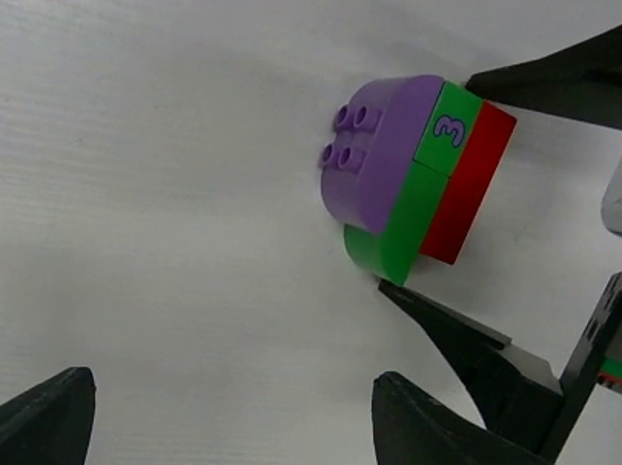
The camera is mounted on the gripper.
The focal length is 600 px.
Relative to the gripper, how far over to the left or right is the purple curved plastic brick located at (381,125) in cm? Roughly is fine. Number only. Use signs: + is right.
5

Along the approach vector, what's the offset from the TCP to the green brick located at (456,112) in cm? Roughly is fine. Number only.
12

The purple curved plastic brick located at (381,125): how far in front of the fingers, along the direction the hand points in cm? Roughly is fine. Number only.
11

